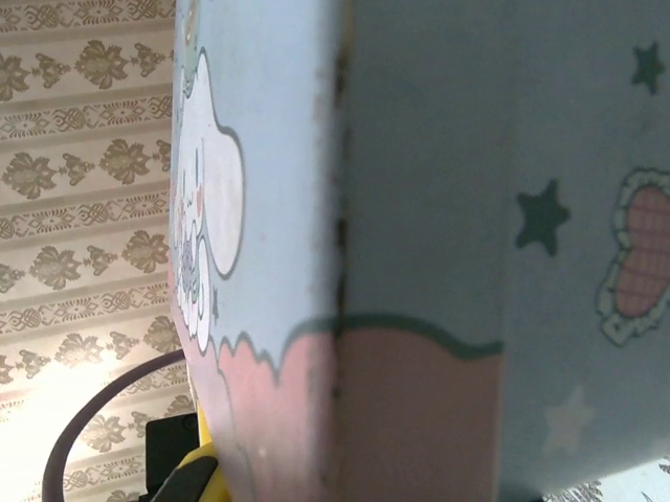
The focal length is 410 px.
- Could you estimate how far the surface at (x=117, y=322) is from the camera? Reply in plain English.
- Estimated at 65.3 centimeters.
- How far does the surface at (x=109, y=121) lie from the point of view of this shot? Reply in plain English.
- It's about 60.9 centimeters away.
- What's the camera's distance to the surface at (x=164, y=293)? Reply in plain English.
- Roughly 66.0 centimeters from the viewpoint.
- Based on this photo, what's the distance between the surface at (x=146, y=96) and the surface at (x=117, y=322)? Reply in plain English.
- The distance is about 35.7 centimeters.
